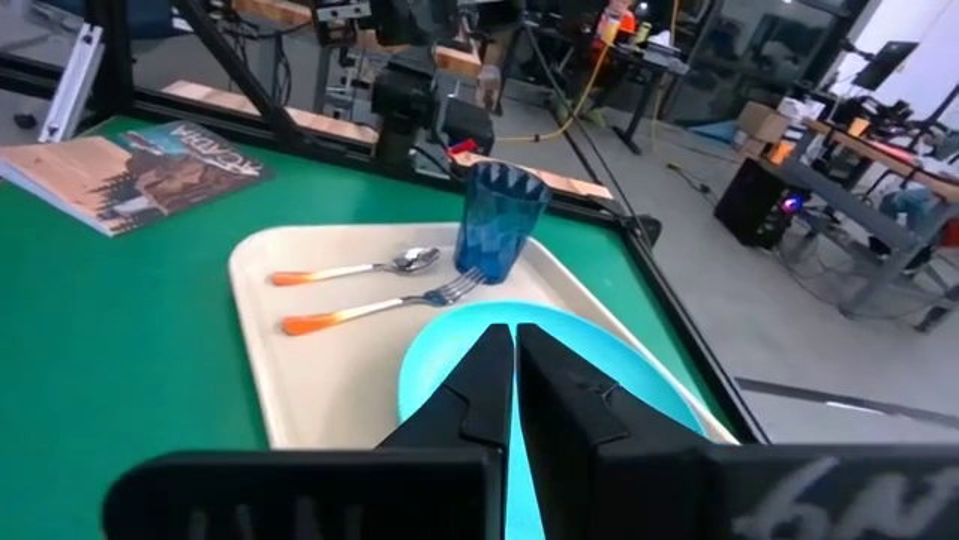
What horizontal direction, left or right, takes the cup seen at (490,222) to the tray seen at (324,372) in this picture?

Left

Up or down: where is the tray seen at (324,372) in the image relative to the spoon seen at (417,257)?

Down

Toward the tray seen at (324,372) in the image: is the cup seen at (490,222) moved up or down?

Down

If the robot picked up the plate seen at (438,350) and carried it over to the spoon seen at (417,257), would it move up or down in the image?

Up

